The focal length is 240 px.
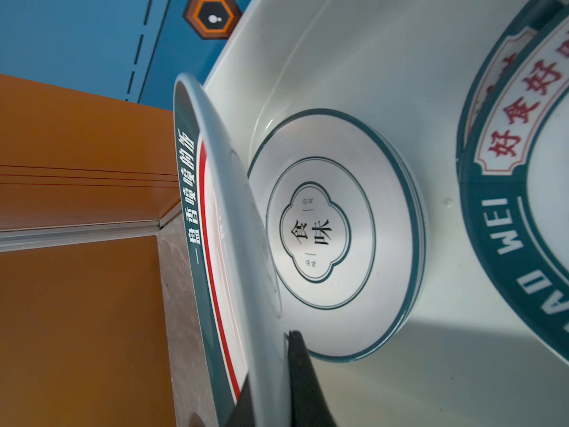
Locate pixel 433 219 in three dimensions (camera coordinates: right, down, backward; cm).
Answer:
(10.6, 0.4, -17.3)

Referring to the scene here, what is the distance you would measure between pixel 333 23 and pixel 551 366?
250mm

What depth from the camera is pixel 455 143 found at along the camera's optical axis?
0.160 m

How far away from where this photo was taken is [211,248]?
0.190m

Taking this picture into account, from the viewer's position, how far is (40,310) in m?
0.605

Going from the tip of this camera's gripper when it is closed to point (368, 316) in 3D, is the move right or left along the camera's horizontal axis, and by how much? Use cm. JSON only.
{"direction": "right", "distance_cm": 6.4}

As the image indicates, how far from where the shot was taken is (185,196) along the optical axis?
0.199 meters

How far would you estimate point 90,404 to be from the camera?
61.9 centimetres

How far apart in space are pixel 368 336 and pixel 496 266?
0.289 ft

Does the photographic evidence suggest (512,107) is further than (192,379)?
No

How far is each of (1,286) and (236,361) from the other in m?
0.772

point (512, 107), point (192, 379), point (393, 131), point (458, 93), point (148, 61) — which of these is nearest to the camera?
point (512, 107)

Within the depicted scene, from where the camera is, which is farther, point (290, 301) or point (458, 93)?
point (290, 301)

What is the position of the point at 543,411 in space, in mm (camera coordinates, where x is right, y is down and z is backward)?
(144, 102, -139)

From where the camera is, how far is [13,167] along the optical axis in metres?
0.336

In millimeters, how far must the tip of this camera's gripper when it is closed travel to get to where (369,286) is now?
111

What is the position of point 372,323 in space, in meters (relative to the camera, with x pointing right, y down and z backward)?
(0.062, 0.073, -0.173)

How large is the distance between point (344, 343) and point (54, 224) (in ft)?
2.559

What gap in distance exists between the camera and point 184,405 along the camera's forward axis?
0.633m

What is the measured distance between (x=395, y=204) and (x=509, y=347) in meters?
0.102

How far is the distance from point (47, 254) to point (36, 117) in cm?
56.8

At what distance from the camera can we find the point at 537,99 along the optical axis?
0.122 meters

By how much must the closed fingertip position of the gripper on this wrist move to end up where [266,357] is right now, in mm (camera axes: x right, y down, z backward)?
(-2, -11, 28)

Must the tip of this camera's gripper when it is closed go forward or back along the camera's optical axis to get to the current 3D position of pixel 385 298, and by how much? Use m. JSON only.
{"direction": "forward", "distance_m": 0.071}

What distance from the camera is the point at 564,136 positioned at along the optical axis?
11.9 cm

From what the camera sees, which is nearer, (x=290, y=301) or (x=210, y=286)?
(x=210, y=286)

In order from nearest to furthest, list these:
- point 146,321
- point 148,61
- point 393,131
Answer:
1. point 393,131
2. point 148,61
3. point 146,321
